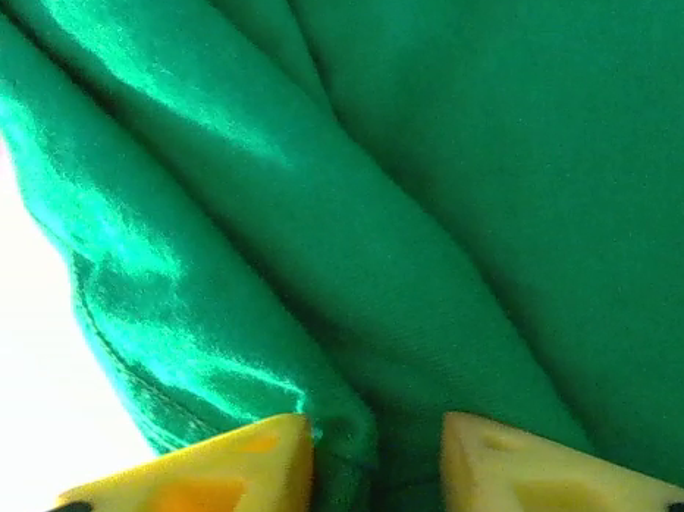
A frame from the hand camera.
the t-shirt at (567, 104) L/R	right
